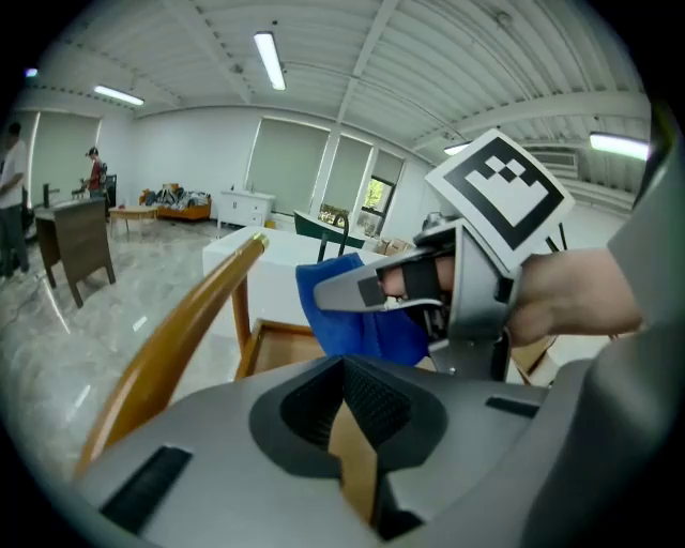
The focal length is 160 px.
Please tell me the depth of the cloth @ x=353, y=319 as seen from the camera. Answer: 13 centimeters.
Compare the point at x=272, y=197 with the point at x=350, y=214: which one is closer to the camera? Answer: The point at x=272, y=197.
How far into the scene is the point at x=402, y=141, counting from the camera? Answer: 284 centimeters.
